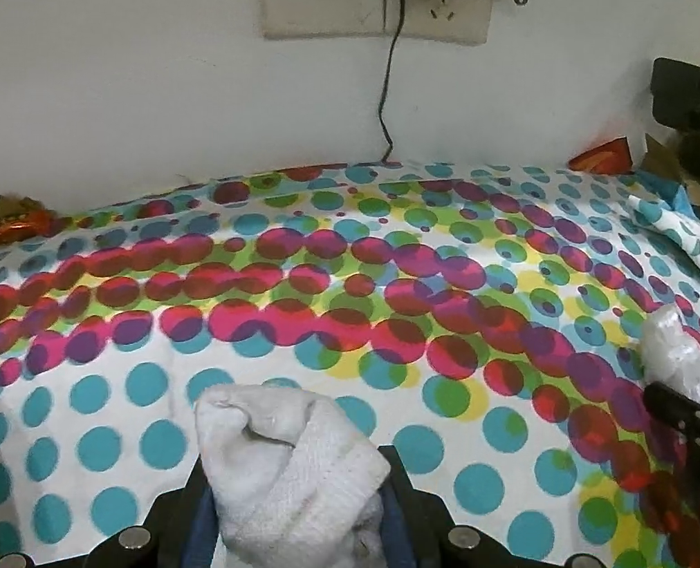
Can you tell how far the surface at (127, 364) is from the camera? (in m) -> 0.202
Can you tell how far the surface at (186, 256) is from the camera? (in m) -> 0.266
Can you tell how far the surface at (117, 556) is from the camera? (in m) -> 0.056
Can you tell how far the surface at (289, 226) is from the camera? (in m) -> 0.291
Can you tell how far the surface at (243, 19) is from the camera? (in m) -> 0.249
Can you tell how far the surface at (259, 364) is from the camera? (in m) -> 0.211
